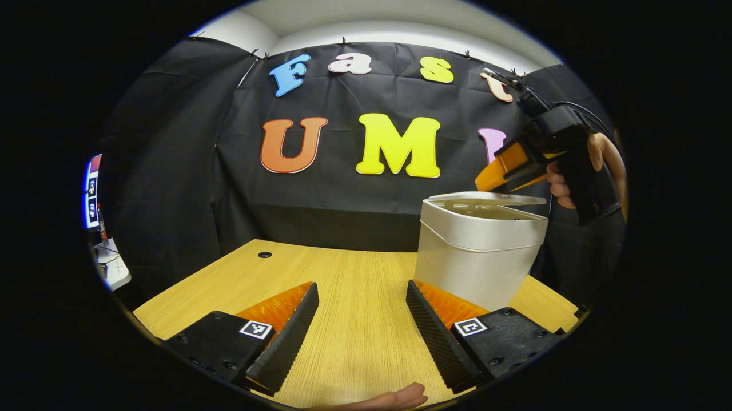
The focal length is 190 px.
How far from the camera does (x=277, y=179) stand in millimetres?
637

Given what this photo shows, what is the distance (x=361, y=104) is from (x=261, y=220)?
0.667 meters

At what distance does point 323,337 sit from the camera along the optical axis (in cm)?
24.3

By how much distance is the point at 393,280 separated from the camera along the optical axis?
454 millimetres

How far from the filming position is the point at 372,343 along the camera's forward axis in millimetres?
236

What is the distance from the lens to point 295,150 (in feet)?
2.084

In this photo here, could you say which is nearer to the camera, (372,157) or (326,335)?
(326,335)

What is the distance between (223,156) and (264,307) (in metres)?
0.806

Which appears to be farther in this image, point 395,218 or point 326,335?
point 395,218

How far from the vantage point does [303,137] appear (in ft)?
2.076

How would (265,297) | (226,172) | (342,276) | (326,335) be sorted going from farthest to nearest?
(226,172), (342,276), (265,297), (326,335)

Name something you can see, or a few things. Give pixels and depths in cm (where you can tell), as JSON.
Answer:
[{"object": "wooden desk", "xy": [343, 285], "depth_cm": 42.1}, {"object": "white desktop bin", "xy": [477, 257]}]

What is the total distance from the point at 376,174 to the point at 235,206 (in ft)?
1.955

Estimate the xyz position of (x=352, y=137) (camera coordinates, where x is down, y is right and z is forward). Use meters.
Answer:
(-0.312, -0.040, 0.644)

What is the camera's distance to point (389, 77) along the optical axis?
24.35 inches

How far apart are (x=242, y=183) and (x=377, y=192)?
1.774 ft

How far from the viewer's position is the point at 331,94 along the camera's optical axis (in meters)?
0.620

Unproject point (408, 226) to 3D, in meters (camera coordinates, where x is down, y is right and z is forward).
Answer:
(0.069, 0.165, 0.652)
